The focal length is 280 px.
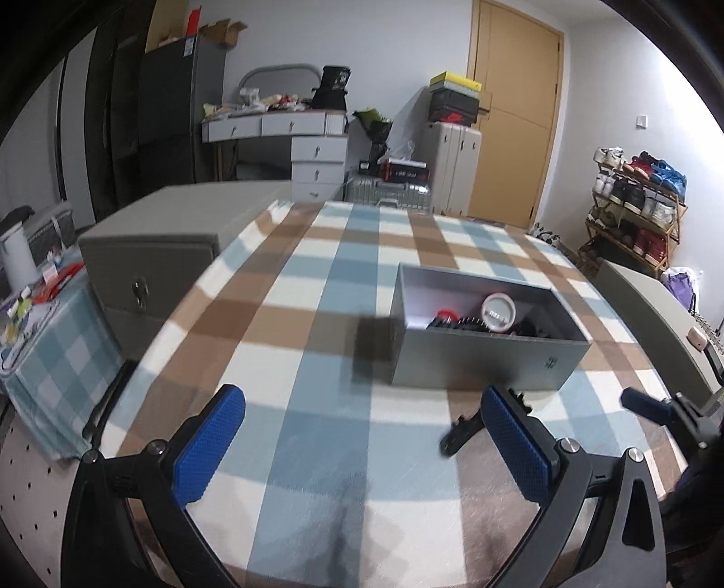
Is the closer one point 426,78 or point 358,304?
point 358,304

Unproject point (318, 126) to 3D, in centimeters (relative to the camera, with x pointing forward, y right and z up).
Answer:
(136.7, -26.0, 107.5)

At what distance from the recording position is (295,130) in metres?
1.368

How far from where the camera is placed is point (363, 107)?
166.1 centimetres

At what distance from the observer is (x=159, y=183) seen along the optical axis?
1.458 metres

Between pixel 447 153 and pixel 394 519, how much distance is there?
1.754 meters

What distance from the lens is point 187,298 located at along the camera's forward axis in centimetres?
26.9

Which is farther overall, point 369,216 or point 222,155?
point 222,155

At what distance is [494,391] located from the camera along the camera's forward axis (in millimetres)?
99

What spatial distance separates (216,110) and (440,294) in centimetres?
204.4

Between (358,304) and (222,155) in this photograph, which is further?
(222,155)

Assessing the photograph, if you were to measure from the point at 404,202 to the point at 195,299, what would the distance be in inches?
53.80

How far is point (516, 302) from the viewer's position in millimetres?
277

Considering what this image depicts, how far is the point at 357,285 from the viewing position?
343mm

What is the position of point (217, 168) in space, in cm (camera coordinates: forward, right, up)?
(161.7, -104.1, 100.8)

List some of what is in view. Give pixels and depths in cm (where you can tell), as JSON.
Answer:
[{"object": "open grey box", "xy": [480, 356], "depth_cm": 19.8}, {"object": "shoe rack", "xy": [633, 213]}, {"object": "wooden door", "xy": [516, 109], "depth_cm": 157.7}, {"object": "checked tablecloth", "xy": [316, 288], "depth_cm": 32.9}, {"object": "grey cabinet", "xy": [153, 235], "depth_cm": 33.7}]

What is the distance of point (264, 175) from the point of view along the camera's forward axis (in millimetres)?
1712

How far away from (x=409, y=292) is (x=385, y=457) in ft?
0.530
